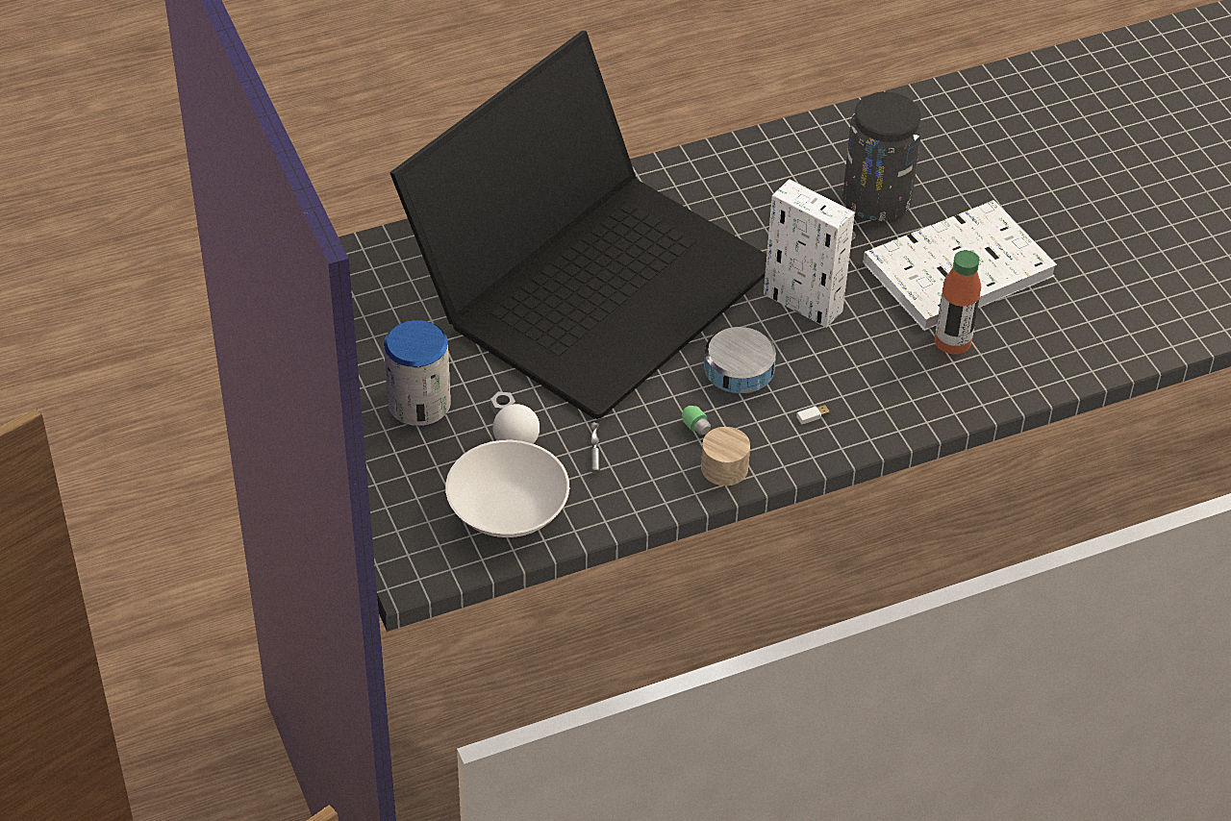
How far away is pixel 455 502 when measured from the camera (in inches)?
111.82

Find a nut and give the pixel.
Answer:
(501, 399)

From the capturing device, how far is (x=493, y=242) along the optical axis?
10.091ft

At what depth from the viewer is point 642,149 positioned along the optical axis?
4.664 m

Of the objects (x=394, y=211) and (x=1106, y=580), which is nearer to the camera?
(x=1106, y=580)

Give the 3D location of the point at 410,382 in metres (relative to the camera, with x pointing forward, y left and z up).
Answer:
(2.893, 0.237, 0.033)

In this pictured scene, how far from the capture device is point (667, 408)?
298.1 centimetres

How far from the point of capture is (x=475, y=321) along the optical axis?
3055 mm

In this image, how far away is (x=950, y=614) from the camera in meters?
2.676

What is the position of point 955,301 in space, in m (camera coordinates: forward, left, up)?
(2.984, -0.404, 0.130)

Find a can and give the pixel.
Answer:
(740, 360)

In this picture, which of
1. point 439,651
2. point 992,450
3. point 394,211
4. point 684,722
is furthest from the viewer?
point 394,211

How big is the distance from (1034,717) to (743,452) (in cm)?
45.8

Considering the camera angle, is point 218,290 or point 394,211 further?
point 394,211

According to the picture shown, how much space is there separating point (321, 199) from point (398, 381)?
1.718m

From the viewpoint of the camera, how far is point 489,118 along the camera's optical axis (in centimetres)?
303.7

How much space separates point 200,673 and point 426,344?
1141 mm

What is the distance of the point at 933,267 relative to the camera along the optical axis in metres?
3.120

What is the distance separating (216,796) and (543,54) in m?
1.762
